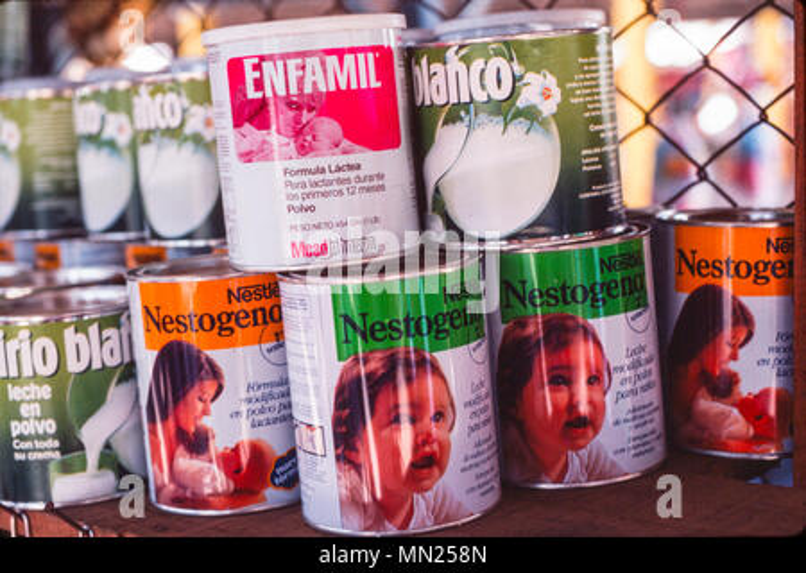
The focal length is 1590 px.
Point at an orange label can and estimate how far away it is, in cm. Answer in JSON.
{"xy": [214, 387], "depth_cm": 81.2}
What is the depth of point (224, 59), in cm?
78.2
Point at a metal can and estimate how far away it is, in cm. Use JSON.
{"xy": [391, 396], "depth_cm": 75.8}
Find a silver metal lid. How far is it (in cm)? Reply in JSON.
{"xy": [387, 265], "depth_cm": 78.1}
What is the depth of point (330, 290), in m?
0.756
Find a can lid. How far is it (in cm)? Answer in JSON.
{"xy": [303, 27], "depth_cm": 76.7}
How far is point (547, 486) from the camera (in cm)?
81.1
